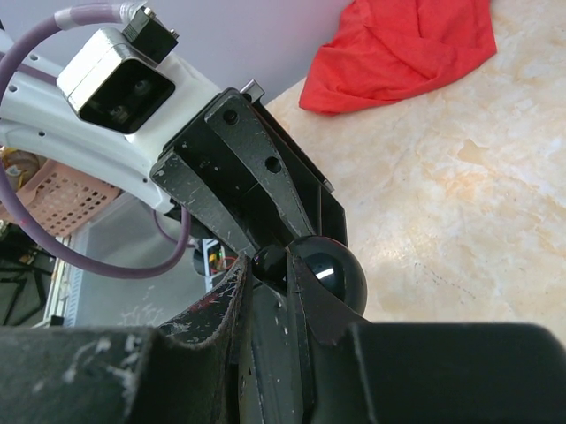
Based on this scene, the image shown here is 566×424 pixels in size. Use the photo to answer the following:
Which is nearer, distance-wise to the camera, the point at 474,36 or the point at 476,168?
the point at 476,168

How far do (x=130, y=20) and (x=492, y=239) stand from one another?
367 mm

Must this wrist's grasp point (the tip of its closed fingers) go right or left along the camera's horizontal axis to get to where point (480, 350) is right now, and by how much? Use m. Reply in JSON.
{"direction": "right", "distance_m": 0.022}

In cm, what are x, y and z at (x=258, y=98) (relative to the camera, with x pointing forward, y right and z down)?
(19.5, -1.4, -6.6)

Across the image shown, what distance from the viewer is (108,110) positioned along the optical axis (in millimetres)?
171

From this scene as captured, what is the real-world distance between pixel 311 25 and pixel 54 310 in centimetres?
79.8

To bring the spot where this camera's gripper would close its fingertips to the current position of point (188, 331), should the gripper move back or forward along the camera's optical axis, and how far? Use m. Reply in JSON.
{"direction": "back", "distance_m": 0.078}

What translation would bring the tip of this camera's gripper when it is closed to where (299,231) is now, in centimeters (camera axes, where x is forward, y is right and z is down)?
(2.3, 1.2, -1.2)

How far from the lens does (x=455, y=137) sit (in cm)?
42.9

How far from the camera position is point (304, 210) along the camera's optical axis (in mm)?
182

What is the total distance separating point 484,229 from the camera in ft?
1.195

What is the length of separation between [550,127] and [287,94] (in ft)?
1.376

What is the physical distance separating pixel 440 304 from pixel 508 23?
15.42 inches

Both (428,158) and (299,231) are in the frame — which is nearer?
(299,231)

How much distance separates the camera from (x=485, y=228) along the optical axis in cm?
36.4

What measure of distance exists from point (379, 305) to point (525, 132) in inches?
10.03

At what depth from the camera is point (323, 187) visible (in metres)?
0.211

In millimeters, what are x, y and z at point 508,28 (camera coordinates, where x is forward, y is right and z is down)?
(457, 301, -249)

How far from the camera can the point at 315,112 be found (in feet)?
1.935

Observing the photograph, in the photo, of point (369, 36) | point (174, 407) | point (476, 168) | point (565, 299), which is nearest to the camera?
point (174, 407)

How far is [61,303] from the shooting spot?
2.452 ft

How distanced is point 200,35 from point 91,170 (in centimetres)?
36.3

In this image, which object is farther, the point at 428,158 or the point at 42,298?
the point at 42,298

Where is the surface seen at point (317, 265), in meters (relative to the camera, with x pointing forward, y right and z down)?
(0.135, 0.013, 0.020)

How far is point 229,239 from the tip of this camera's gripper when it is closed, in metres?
0.045

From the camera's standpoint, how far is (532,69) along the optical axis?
1.357 feet

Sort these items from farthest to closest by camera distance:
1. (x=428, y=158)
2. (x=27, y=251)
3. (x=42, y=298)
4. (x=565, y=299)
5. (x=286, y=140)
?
(x=27, y=251), (x=42, y=298), (x=428, y=158), (x=565, y=299), (x=286, y=140)
